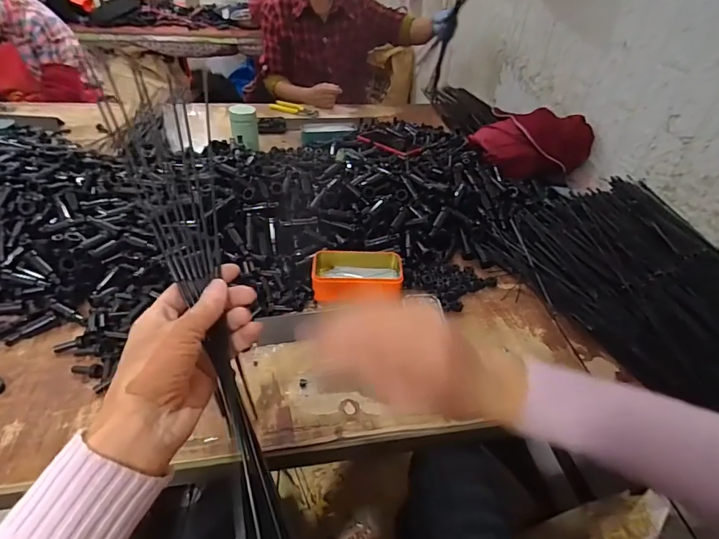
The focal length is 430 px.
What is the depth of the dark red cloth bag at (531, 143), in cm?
94.0
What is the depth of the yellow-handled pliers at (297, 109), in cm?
131.0
